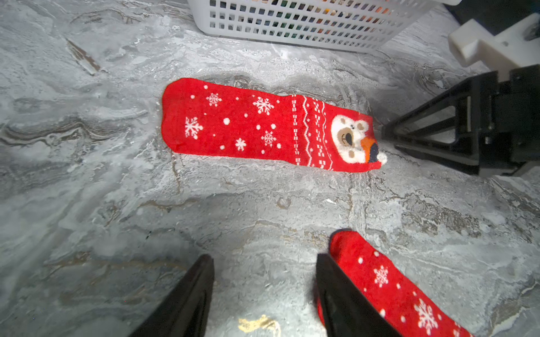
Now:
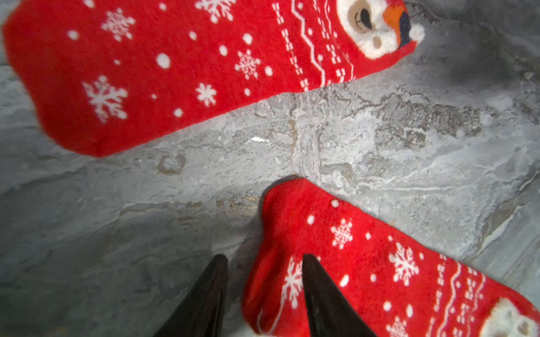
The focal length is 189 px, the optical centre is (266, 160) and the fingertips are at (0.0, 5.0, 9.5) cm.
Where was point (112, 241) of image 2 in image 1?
[249, 237]
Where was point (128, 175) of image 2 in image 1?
[262, 203]
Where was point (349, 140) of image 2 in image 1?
[384, 216]
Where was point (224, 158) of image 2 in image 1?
[311, 207]
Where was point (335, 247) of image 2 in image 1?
[376, 284]
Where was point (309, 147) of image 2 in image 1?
[359, 214]
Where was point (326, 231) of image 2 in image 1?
[370, 271]
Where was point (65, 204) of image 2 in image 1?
[232, 209]
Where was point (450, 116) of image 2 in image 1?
[455, 218]
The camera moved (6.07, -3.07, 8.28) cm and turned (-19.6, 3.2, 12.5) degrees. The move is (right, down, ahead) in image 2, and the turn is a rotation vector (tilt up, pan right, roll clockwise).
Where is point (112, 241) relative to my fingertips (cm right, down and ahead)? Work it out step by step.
Same point in image 1: (249, 237)
Lens distortion: small
With the camera's turn undone = (249, 237) rotated by (19.6, -3.2, -12.5) degrees = (249, 172)
Disparity in x = 249 - 112 = 137 px
Pixels from centre = 249 - 266 = -17 px
Depth = (focal length · move right - pixels from centre · move ahead) / disparity = (189 · 6.07 - (-17) · 8.28) / 137 = (1147.23 - (-140.76)) / 137 = 1287.99 / 137 = 9.4 cm
Right of the camera ≈ -7.7 cm
Down from the camera ≈ 3.8 cm
From the fingertips = (right, down, depth) - fingertips = (-7.7, 3.8, 9.4) - (0.0, 5.0, 9.5) = (-7.7, -1.2, -0.1) cm
Between the fingers? no
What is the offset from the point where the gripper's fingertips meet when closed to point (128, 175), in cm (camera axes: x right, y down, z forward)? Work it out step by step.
Same point in image 1: (262, 203)
Lens distortion: small
With the camera's turn undone = (262, 203) rotated by (19.6, -3.2, -12.5) degrees = (254, 139)
Disparity in x = 254 - 128 = 126 px
Pixels from centre = 254 - 266 = -12 px
Depth = (focal length · move right - pixels from centre · move ahead) / disparity = (189 · 6.07 - (-12) · 8.28) / 126 = (1147.23 - (-99.36)) / 126 = 1246.59 / 126 = 9.9 cm
Right of the camera = (x - centre x) · depth / focal length = (128 - 266) · 9.9 / 189 = -7.2 cm
Down from the camera = (y - centre y) · depth / focal length = (175 - 160) · 9.9 / 189 = 0.8 cm
From the fingertips = (right, down, depth) - fingertips = (-7.2, 0.8, 9.9) - (0.0, 5.0, 9.5) = (-7.2, -4.2, 0.4) cm
Between the fingers? no
